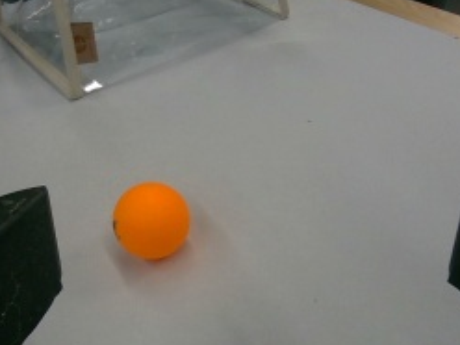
In reality, the orange ball near (151, 223) is 4 centimeters wide.
Comparing the small label near (82, 30) and the orange ball near (151, 223), the smaller distance from the camera belongs to the orange ball.
